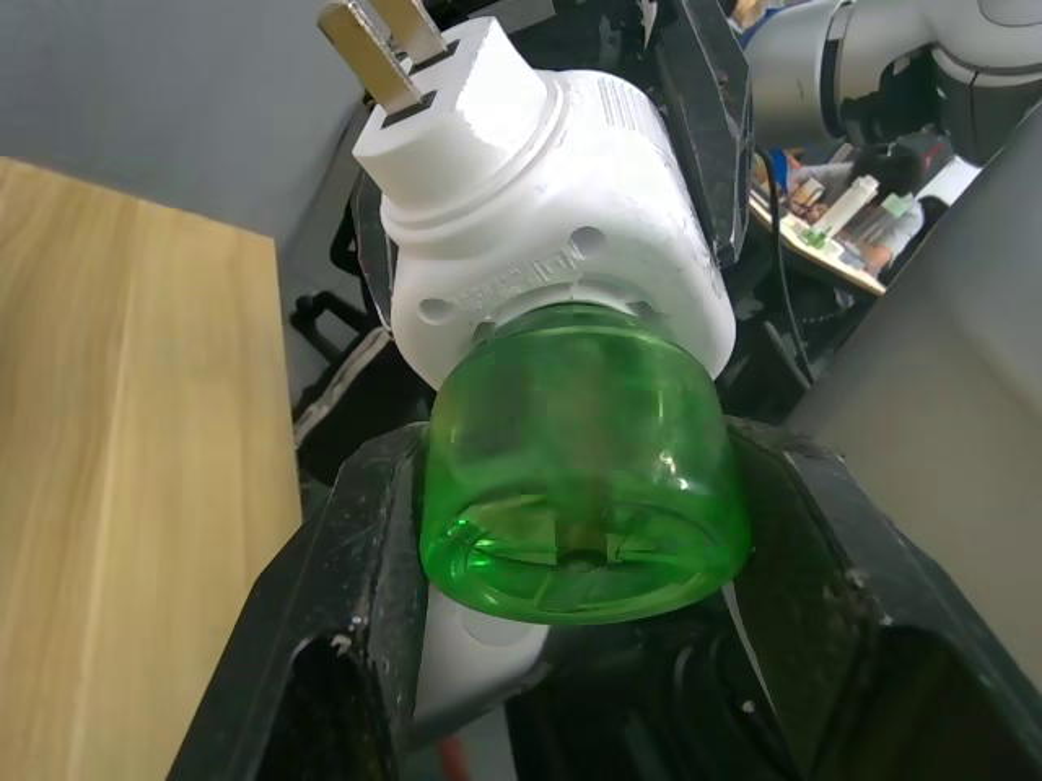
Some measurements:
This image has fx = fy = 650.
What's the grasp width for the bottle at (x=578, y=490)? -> around 0.039 meters
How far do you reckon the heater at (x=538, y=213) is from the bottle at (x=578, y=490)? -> around 0.037 meters
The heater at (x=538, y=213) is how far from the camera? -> around 0.086 meters
